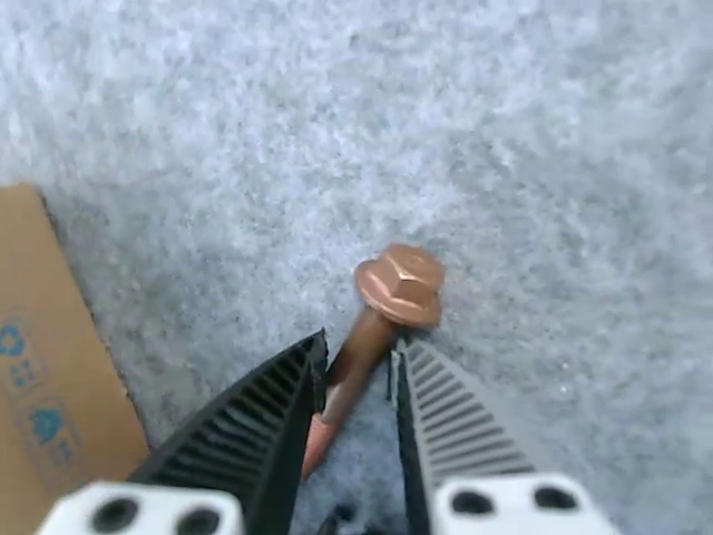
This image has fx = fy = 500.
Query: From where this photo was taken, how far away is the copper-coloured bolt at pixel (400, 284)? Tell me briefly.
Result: Its depth is about 105 millimetres.
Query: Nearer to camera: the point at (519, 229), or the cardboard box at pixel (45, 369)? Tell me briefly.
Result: The point at (519, 229) is in front.
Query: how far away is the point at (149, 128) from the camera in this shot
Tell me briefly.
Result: About 128 millimetres from the camera.
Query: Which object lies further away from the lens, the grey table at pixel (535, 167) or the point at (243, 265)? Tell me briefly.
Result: Farther: the point at (243, 265)
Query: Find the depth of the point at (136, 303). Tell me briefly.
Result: Looks like 143 millimetres.
